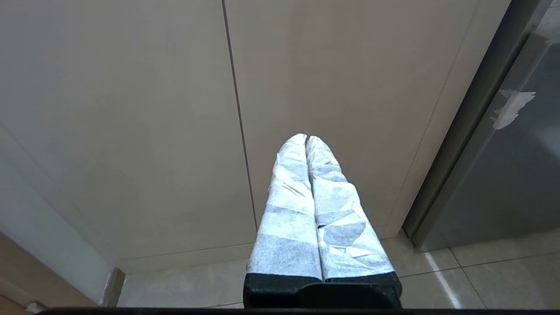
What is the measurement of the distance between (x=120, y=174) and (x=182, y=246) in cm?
43.2

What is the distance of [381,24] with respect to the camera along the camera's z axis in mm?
576

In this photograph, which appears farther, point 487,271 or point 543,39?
point 487,271

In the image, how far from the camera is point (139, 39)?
0.555 metres

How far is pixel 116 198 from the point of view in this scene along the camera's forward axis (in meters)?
0.870

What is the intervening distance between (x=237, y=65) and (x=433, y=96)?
1.656 feet

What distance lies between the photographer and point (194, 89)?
644 mm

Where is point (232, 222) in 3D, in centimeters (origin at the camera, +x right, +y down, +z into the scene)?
(-17.8, 22.8, 103.7)

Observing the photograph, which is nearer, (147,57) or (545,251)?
(147,57)

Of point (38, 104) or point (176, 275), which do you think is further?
point (176, 275)

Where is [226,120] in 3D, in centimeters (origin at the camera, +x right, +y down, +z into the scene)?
(-13.9, -9.9, 71.5)

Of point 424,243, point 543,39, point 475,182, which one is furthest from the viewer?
point 424,243

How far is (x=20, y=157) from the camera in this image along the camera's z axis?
71.8cm

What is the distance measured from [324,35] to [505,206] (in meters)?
0.905

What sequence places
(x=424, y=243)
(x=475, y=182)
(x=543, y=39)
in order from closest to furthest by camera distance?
(x=543, y=39) → (x=475, y=182) → (x=424, y=243)

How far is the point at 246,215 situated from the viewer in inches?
39.98

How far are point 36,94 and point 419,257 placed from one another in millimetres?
1348

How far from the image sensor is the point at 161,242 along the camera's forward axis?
3.509 ft

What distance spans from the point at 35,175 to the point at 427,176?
1.201m

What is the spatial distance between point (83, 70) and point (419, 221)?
1.161m

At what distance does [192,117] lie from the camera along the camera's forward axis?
69.6 centimetres

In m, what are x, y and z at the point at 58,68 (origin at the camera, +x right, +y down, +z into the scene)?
(-0.456, -0.189, 0.575)

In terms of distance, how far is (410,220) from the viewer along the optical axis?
116.8cm
